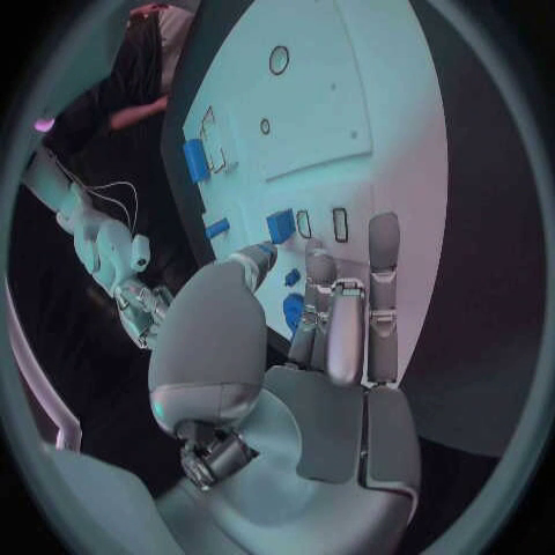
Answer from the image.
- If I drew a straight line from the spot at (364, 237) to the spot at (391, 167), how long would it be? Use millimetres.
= 46
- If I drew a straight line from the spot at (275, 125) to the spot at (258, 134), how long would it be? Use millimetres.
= 26
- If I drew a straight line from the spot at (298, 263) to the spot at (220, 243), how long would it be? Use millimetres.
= 187
